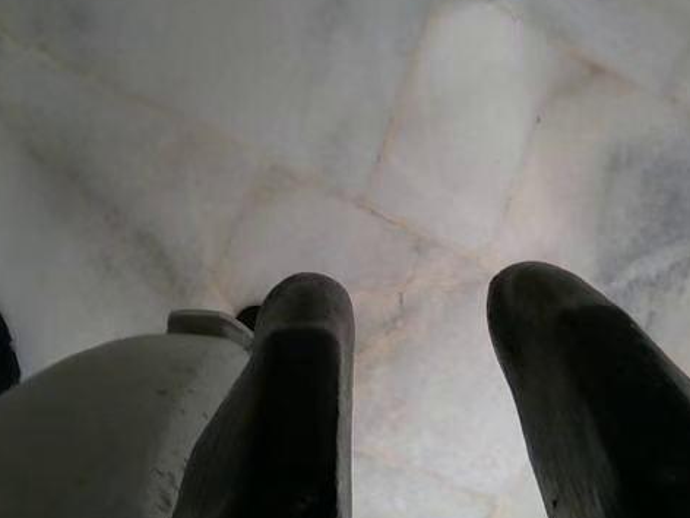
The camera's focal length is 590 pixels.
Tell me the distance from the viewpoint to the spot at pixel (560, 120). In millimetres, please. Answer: 649 mm.
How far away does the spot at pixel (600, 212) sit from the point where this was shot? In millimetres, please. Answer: 649 mm.
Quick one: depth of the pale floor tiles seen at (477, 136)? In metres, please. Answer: 0.646 m.
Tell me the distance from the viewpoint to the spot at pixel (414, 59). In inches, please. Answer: 25.4 in.
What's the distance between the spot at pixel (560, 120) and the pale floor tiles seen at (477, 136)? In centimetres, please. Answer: 9.5 cm.
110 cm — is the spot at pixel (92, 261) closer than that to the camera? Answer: Yes.
